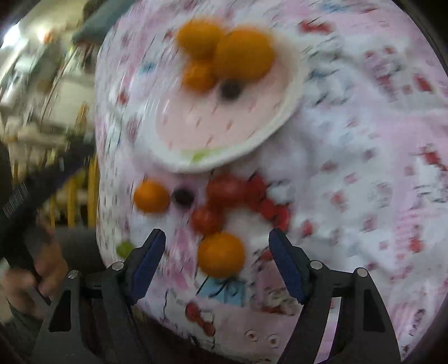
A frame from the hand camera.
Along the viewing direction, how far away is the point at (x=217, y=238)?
0.140 m.
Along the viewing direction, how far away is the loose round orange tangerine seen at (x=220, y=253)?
0.131 m.
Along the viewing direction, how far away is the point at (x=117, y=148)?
0.255 m.
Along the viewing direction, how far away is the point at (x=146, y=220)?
0.211 m.
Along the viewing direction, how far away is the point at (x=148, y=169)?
0.218 m.
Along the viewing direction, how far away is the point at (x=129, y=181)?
0.234 m.
